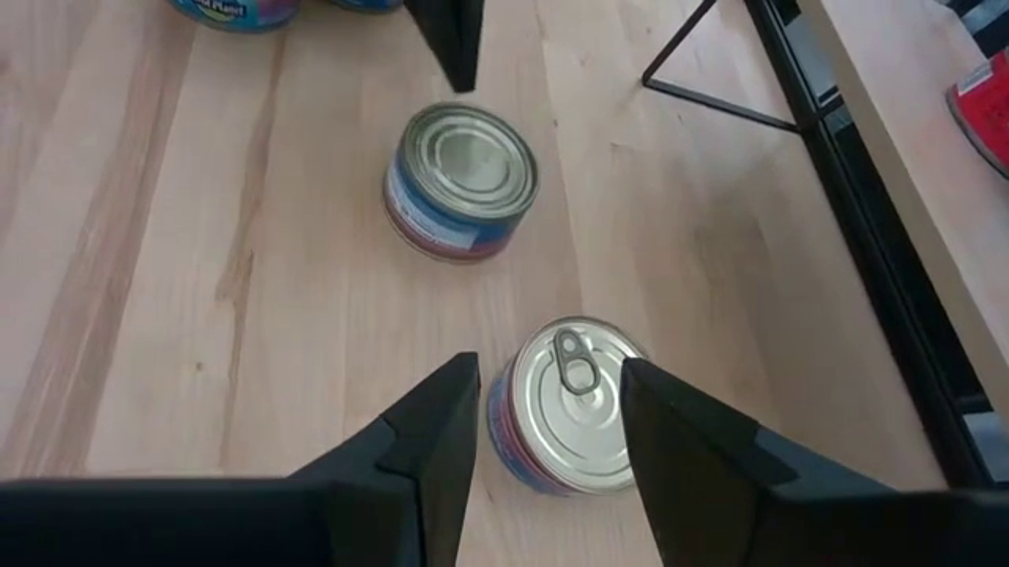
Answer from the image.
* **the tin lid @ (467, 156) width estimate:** 3.0 inches
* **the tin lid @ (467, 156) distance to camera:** 10.8 inches
